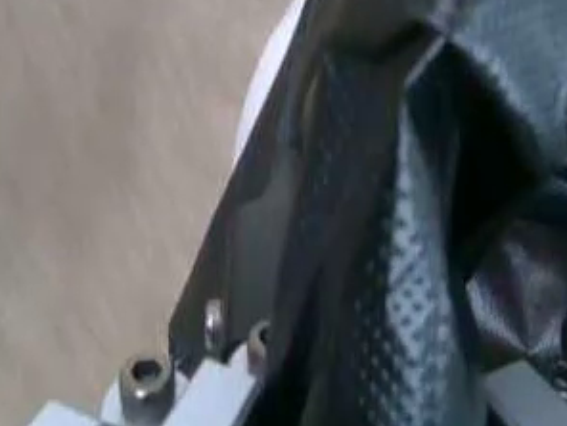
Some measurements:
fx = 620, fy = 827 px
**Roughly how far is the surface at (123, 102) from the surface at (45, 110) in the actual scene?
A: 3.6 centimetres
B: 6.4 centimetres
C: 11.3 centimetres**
B

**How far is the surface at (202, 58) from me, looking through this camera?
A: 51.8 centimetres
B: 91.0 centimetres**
A

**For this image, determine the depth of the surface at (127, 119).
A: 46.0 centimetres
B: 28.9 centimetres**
A

